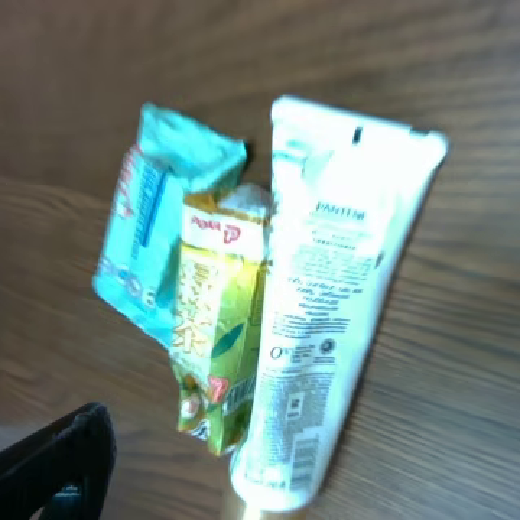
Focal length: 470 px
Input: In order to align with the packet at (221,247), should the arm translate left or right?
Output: left
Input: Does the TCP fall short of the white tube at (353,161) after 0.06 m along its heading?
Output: yep
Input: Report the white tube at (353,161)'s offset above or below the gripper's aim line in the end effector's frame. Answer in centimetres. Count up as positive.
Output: 2.6
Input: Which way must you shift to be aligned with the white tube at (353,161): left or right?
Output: right
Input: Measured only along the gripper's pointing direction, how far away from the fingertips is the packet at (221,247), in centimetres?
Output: 13.2
